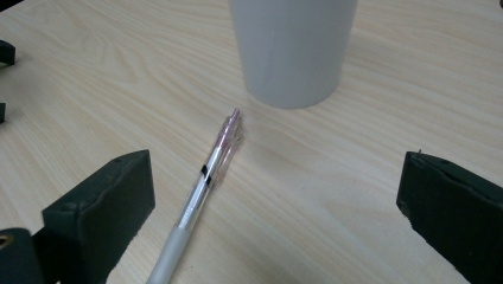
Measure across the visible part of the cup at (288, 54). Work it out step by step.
Actual size ≈ 7.3 cm
Opposite edges: (240, 54), (344, 54)
Apparent size = 344 - 240 = 104 px
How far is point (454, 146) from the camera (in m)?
0.169
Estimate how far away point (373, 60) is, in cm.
22.2
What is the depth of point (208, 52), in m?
0.256
